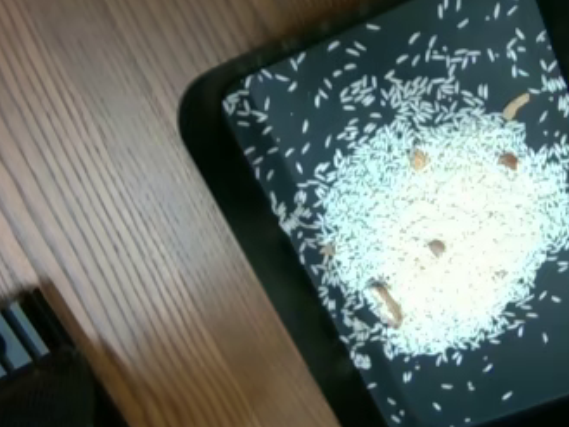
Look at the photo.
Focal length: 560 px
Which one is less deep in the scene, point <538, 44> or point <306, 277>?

I'd say point <538, 44>.

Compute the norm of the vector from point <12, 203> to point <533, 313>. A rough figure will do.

I'd say 31 centimetres.

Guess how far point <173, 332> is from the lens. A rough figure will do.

Around 36 centimetres.

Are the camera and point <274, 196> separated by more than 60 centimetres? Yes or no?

No

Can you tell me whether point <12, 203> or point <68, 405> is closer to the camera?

Point <68, 405> is nearer.

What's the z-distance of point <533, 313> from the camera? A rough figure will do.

Roughly 31 centimetres.

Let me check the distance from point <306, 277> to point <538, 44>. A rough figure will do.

Around 18 centimetres, point to point.

